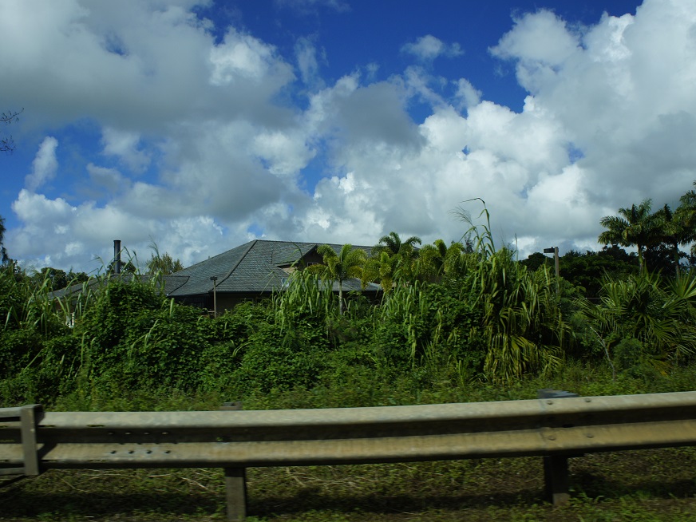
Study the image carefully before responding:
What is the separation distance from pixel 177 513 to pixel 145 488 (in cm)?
57

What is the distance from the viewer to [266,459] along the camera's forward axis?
13.8 feet

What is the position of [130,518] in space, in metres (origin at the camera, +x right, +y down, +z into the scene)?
(-1.53, 1.81, 4.43)

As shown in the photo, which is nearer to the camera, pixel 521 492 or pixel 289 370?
pixel 521 492

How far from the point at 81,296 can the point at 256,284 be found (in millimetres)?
29200

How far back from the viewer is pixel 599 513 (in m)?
4.33

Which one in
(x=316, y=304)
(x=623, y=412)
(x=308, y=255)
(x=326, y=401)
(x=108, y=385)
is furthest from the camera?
(x=308, y=255)

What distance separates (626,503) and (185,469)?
133 inches

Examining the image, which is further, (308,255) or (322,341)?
(308,255)

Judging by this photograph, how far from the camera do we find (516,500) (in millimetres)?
4625

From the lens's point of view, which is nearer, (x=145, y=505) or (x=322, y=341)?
(x=145, y=505)

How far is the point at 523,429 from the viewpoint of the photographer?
4.31m

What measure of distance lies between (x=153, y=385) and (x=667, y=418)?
5.66m

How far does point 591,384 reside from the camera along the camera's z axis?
6795 millimetres

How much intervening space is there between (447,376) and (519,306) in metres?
1.45

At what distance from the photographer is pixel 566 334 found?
8.58m

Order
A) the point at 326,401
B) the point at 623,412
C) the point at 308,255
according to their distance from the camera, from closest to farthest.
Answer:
the point at 623,412 < the point at 326,401 < the point at 308,255

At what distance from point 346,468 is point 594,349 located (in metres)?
4.84

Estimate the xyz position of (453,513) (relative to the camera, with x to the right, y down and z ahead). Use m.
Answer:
(0.74, 1.76, 4.46)

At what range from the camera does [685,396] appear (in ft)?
14.3

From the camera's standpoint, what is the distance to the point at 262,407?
5.84 meters

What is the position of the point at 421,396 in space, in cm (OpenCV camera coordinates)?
(72, 133, 625)

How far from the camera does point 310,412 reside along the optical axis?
4237 millimetres
